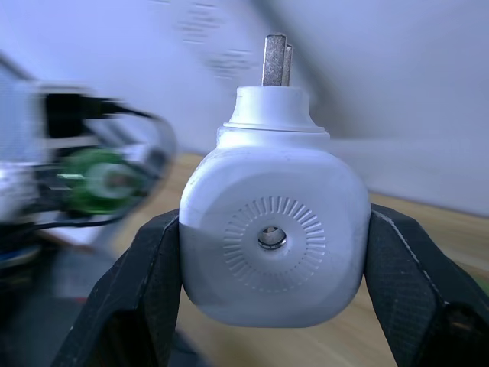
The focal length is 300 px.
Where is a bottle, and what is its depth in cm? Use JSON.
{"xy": [276, 212], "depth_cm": 8.5}
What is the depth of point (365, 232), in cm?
8.8
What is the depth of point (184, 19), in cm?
26.9
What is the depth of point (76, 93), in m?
0.260
